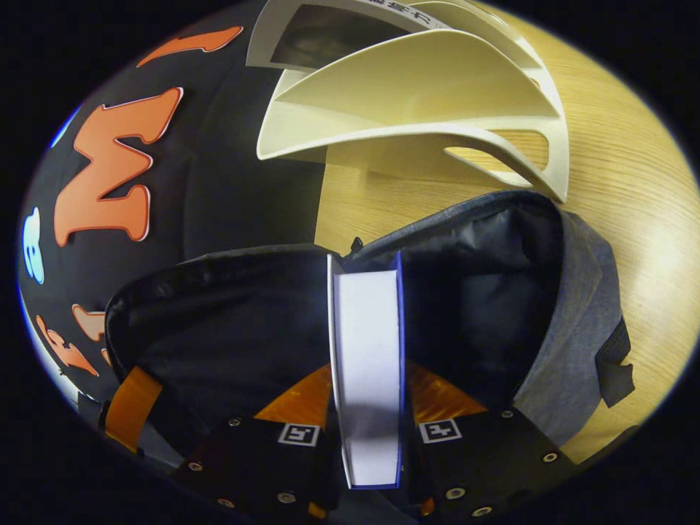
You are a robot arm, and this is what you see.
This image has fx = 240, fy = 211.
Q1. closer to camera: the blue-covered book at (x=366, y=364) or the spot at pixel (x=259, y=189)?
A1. That's the blue-covered book at (x=366, y=364).

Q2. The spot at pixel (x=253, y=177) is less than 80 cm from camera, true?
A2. yes

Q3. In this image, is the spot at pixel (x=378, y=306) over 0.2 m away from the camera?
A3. no

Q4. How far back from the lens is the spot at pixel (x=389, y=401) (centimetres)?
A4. 9.5 cm, roughly.

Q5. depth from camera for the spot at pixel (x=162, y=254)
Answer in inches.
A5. It's 14.9 in away.

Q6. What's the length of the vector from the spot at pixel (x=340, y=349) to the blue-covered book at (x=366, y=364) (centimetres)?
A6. Approximately 1.5 cm.

